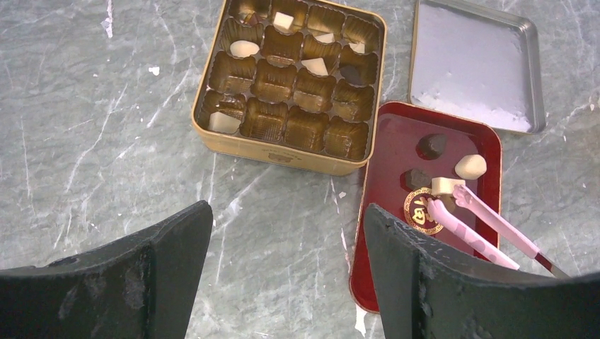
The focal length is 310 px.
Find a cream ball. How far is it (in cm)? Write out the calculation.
Pixel: (470, 167)
Edges: (470, 155), (470, 179)
Apparent size = 179 - 155 = 24 px
Actual size ≈ 3.0 cm
Distance = focal length · actual size / apparent size = 310 · 3.0 / 24 = 38.8 cm
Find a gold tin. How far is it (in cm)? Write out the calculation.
Pixel: (283, 150)
Edges: (206, 64), (380, 97)
Apparent size = √((380 - 206)² + (97 - 64)²) = 177 px
Actual size ≈ 18.1 cm
Distance = focal length · actual size / apparent size = 310 · 18.1 / 177 = 31.7 cm
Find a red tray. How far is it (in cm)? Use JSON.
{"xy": [396, 141], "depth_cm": 37.5}
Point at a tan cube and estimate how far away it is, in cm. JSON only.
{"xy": [446, 185], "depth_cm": 35.4}
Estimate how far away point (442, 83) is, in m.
0.401
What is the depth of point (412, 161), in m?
0.372
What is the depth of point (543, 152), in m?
0.405
